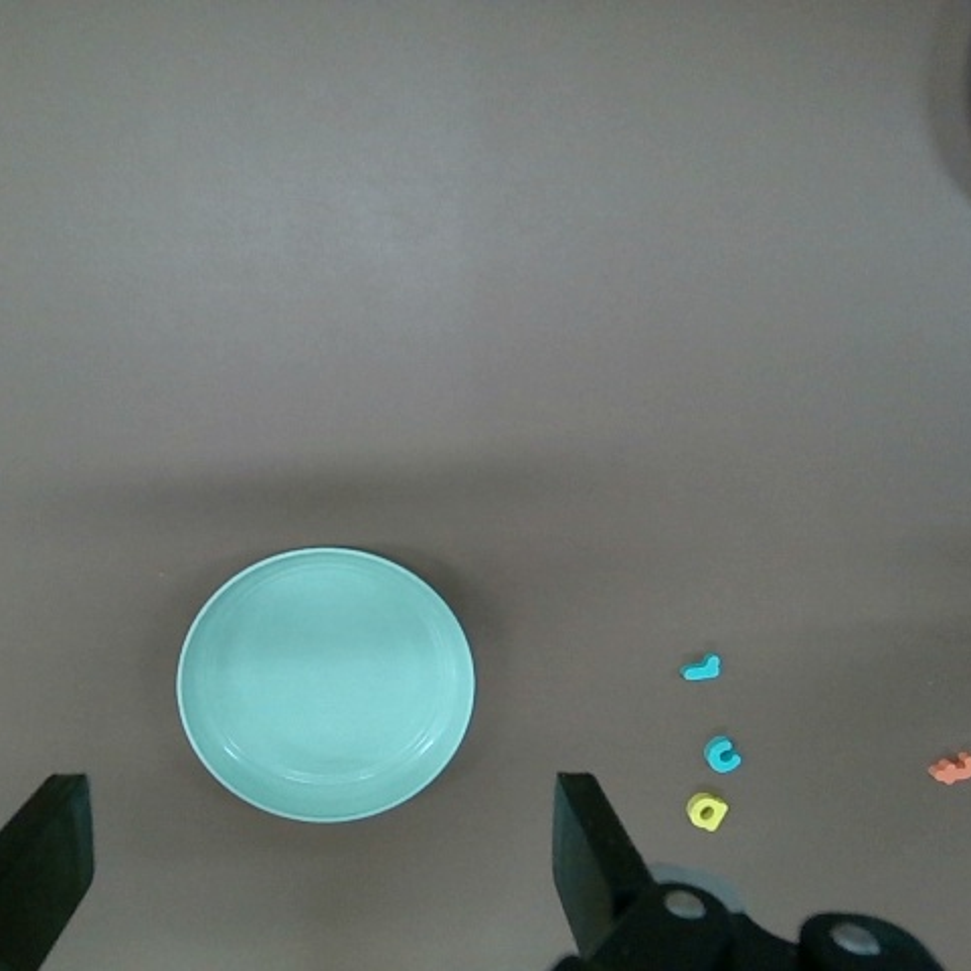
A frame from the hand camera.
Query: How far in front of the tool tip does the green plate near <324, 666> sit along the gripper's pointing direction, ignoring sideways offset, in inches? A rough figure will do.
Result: 15 in ahead.
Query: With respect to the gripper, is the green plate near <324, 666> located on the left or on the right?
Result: Left for the green plate near <324, 666>.
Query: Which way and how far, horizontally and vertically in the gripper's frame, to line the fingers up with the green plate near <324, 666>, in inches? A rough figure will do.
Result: It's 1 in left and 4 in down.
